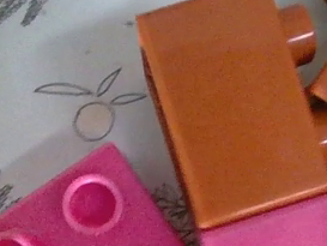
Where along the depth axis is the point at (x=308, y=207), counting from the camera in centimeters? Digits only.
6.3
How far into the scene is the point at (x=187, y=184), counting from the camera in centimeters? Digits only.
6.4
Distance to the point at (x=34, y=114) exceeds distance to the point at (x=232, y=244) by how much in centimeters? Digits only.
3.5
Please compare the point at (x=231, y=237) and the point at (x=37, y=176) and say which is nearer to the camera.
point at (x=231, y=237)
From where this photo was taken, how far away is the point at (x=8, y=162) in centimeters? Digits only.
9.6
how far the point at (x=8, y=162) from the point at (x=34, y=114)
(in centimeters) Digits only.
1.1
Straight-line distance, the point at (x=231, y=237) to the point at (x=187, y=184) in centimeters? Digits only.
0.9
